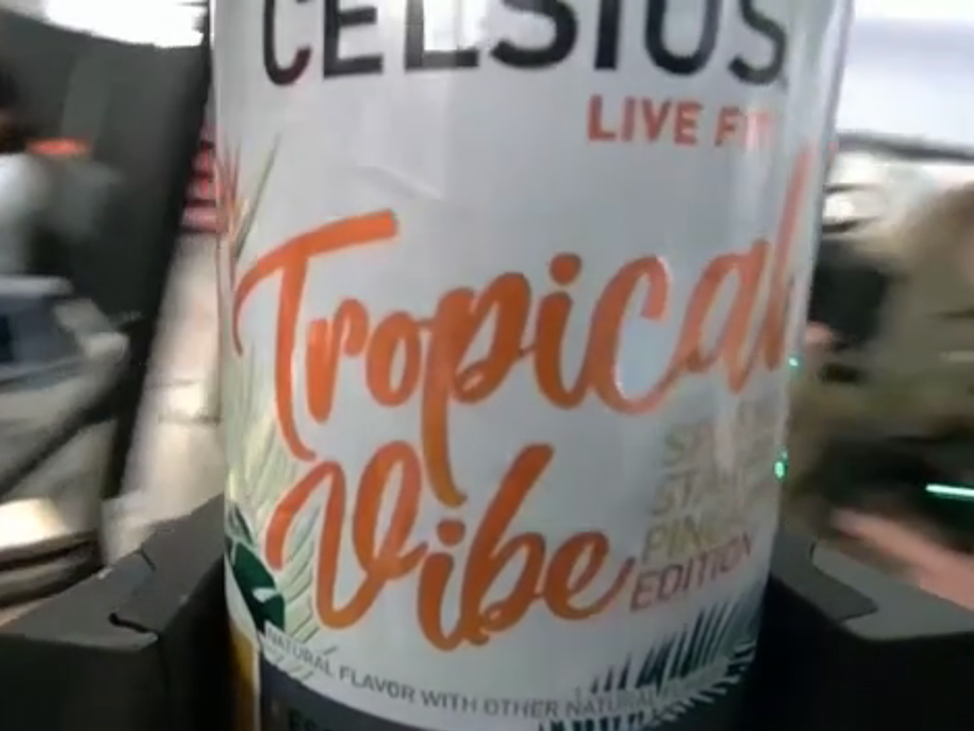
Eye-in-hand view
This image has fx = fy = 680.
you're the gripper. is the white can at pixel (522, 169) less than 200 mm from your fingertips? yes
